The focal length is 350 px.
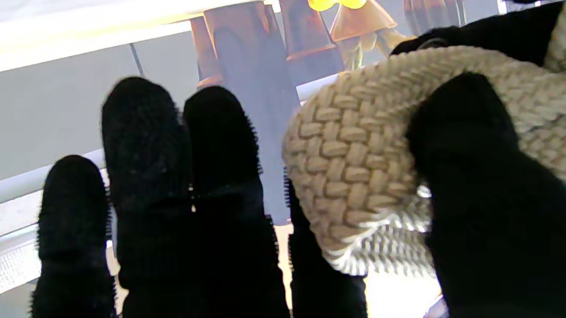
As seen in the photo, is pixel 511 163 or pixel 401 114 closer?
pixel 511 163

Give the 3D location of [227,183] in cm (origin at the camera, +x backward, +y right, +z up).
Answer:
(-8.8, -1.4, -0.6)

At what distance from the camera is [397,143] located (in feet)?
0.273

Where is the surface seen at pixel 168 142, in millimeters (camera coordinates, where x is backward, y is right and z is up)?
(-79, -27, 4)

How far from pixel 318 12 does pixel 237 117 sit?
0.387 meters

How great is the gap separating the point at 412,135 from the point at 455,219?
25 millimetres

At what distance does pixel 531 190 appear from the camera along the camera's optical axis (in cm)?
6.1

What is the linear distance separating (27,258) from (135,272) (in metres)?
0.282

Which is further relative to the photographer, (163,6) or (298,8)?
(298,8)

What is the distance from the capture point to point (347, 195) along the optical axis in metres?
0.080

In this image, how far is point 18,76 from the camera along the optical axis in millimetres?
280

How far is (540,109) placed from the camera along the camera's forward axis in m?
0.104

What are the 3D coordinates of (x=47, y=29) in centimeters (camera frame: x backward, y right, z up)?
(-29.1, -20.8, 11.5)

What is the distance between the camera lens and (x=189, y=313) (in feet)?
0.265

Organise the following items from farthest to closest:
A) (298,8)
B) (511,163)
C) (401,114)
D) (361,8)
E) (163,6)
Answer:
(361,8) → (298,8) → (163,6) → (401,114) → (511,163)

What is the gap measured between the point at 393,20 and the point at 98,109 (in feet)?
1.305

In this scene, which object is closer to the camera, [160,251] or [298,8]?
[160,251]

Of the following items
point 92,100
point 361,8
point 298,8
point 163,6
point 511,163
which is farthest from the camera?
point 361,8

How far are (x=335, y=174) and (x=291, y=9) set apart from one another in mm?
381

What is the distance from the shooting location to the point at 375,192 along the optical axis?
7.9 cm

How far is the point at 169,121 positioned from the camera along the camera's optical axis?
0.080 meters

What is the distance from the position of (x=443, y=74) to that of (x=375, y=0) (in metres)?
0.437

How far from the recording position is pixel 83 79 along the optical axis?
1.004 ft
